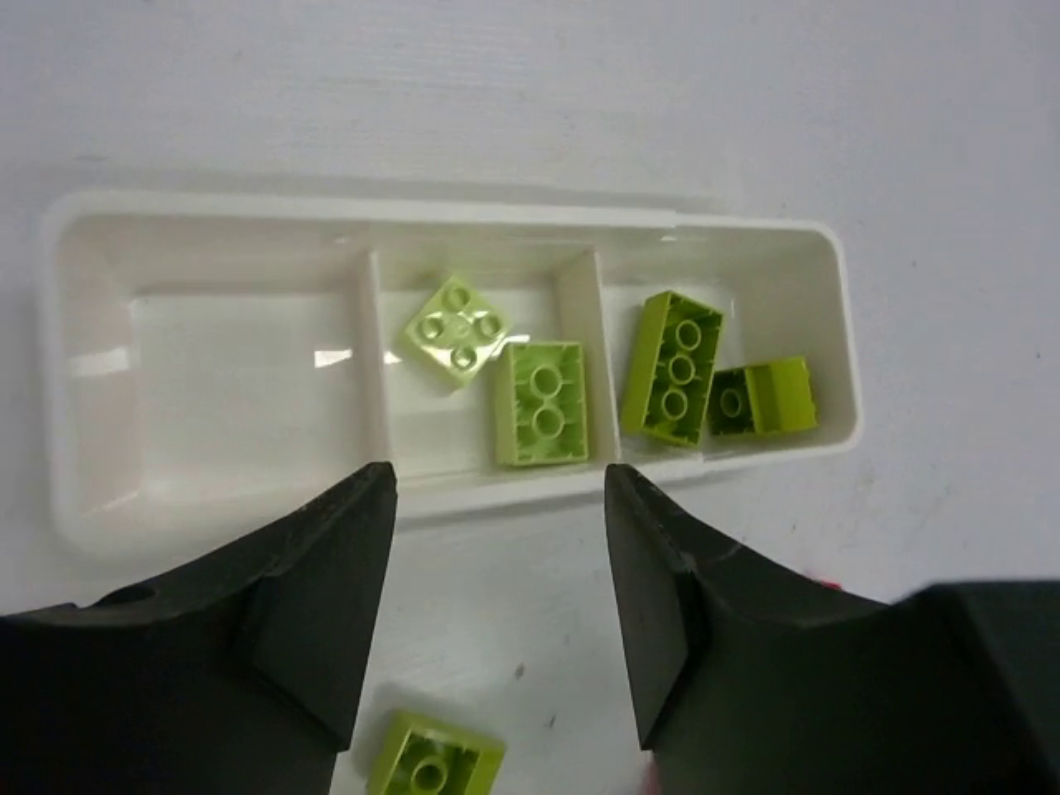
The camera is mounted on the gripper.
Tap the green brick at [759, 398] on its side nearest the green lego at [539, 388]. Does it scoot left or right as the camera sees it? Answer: right
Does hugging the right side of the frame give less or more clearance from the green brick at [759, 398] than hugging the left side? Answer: less
